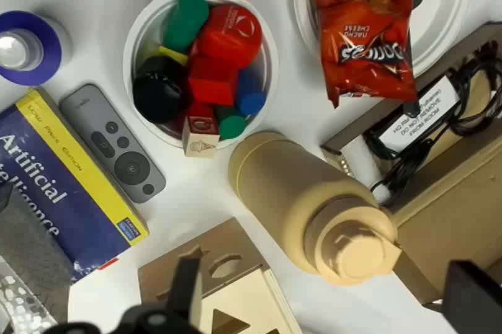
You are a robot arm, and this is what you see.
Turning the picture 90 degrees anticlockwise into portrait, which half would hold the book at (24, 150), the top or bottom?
bottom
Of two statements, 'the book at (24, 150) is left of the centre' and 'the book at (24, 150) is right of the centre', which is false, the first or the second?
the second
